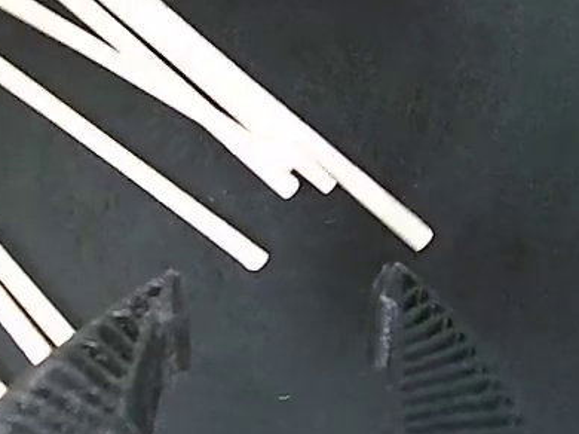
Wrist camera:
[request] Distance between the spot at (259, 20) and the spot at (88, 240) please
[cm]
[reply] about 8.0 centimeters
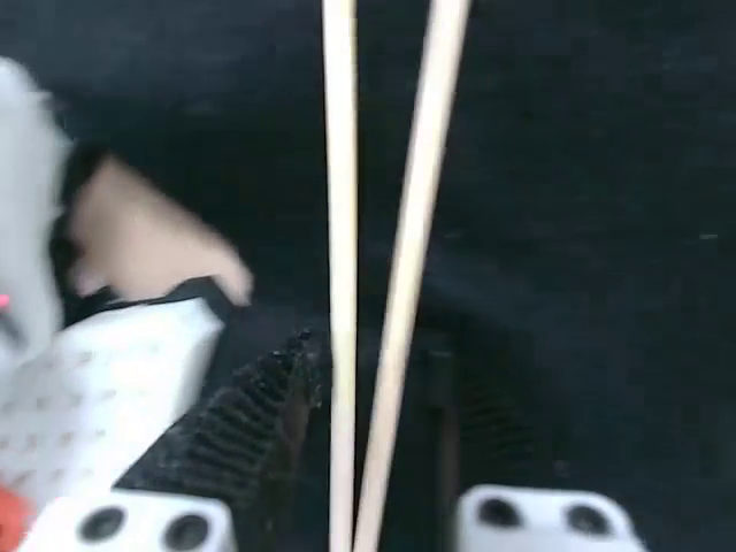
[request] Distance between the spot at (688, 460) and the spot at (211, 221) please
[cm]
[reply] about 12.3 centimeters
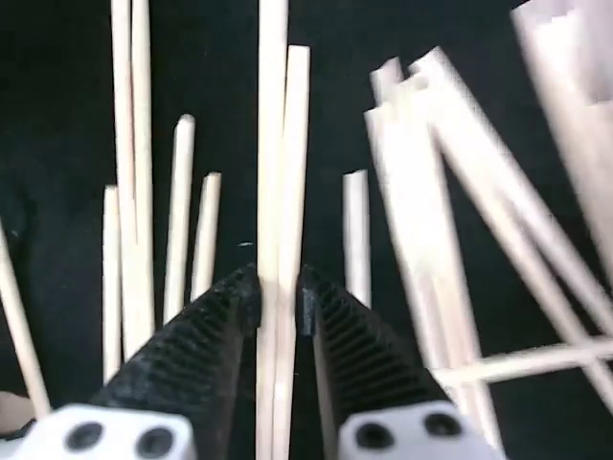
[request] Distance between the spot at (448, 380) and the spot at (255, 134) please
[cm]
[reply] about 11.8 centimeters
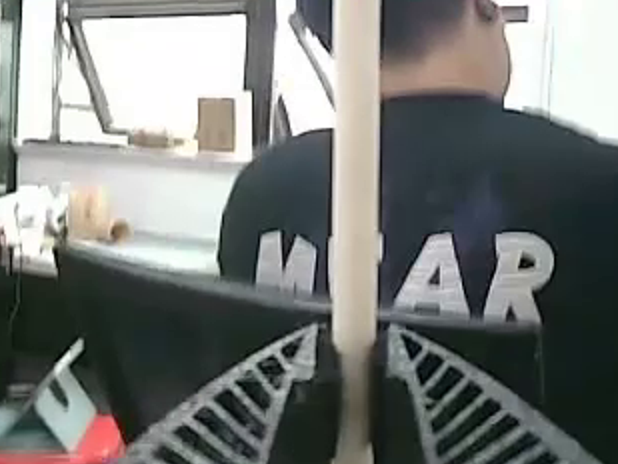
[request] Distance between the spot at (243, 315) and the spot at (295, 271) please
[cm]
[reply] about 16.7 centimeters
